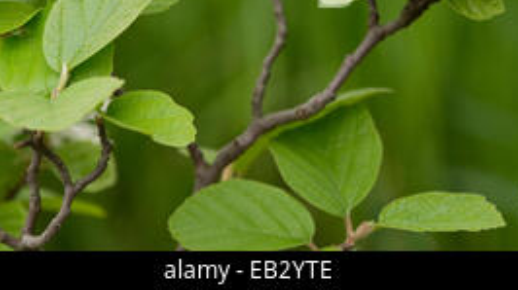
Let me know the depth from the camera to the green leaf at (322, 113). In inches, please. 15.7
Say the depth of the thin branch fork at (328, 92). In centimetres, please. 38.1
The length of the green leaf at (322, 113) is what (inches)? 1.8
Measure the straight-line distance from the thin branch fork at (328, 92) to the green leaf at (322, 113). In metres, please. 0.018
